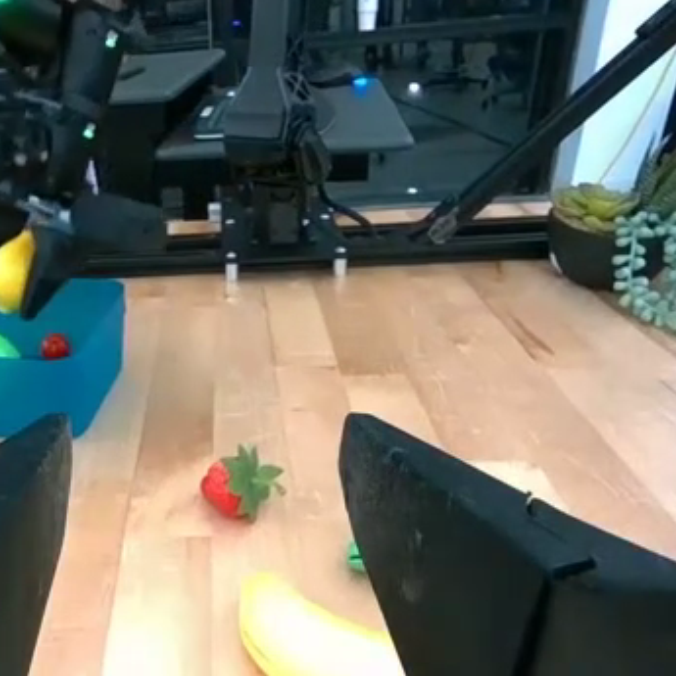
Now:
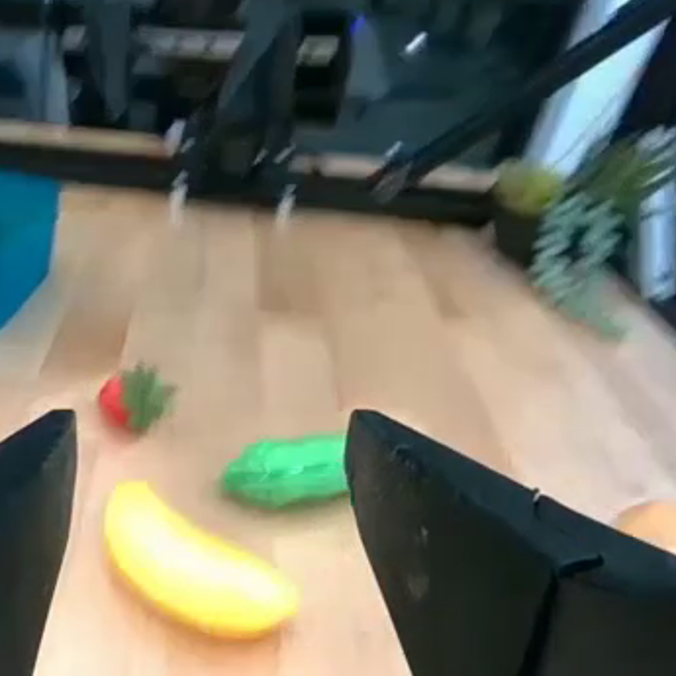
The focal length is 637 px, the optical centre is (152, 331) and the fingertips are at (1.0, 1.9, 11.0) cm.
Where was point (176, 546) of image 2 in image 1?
[326, 640]
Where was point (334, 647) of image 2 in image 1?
out of view
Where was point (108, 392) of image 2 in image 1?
[211, 481]
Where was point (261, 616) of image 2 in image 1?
out of view
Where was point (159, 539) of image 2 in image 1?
[300, 632]
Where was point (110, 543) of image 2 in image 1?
[248, 642]
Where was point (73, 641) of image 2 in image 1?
out of view
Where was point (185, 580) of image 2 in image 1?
[326, 672]
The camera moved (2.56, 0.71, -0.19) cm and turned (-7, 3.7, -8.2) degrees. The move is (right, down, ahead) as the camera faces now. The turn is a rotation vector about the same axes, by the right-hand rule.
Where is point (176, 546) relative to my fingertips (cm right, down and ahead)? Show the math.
Match in image 1: (326, 640)
Lens distortion: small
With the camera's turn undone = (326, 640) rotated by (7, -3.7, 8.2) degrees = (238, 563)
Shift in x = 238 - 176 = 62 px
Pixels from centre = 238 - 152 = 86 px
Depth = (focal length * move right - pixels from centre * move ahead) / shift = (637 * 2.56 - 86 * (-0.19)) / 62 = (1630.72 - (-16.34)) / 62 = 1647.06 / 62 = 26.6 cm
Right of the camera = (x - centre x) * depth / focal length = (176 - 152) * 26.6 / 637 = 1.0 cm
Down from the camera = (y - centre y) * depth / focal length = (546 - 331) * 26.6 / 637 = 9.0 cm
Offset = (right, down, depth) - fingertips = (1.0, 9.0, 26.6) - (1.0, 1.9, 11.0) = (0.0, 7.1, 15.6) cm
Between the fingers? no
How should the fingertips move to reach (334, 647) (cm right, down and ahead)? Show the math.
Match in image 1: out of view, so can't triangulate
Depth by eye ~ 25.7 cm
Right of the camera ~ 7.4 cm
Down from the camera ~ 12.9 cm
Offset = (right, down, depth) - fingertips = (7.4, 12.9, 25.7) - (1.0, 1.9, 11.0) = (6.4, 11.0, 14.7) cm
Between the fingers? no
